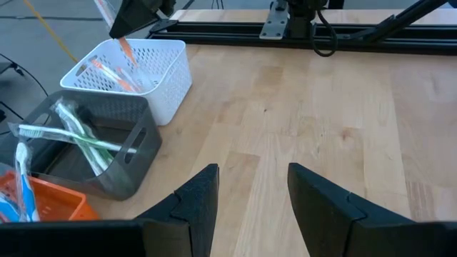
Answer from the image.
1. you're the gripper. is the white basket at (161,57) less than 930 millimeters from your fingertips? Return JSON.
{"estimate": true}
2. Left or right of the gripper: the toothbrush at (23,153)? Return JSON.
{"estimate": "left"}
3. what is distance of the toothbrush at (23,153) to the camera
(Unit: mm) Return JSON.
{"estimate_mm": 315}
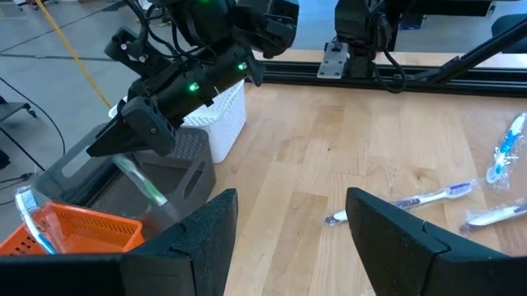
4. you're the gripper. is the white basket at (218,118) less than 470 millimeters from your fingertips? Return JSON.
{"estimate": true}
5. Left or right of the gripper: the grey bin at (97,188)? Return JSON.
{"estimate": "left"}
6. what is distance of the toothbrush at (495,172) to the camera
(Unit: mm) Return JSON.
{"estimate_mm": 345}
